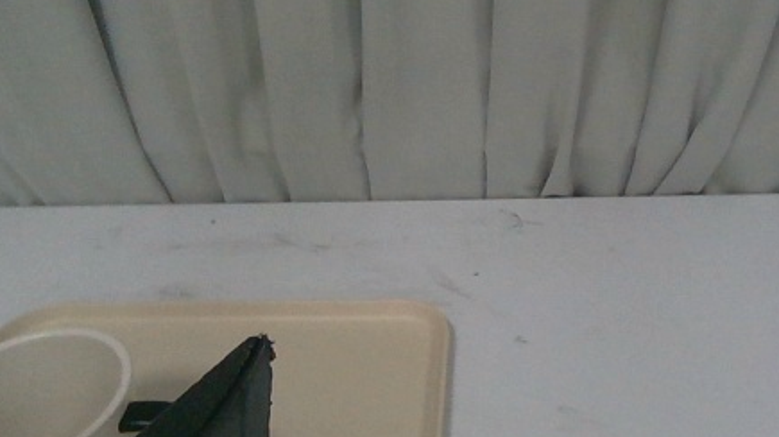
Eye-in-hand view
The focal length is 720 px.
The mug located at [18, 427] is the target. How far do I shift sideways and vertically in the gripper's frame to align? Aligning the claw with the mug located at [18, 427] in the tool frame takes 0.249 m to the left and 0.230 m down.
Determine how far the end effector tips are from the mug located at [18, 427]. The mug located at [18, 427] is located 0.384 m from the end effector's fingertips.
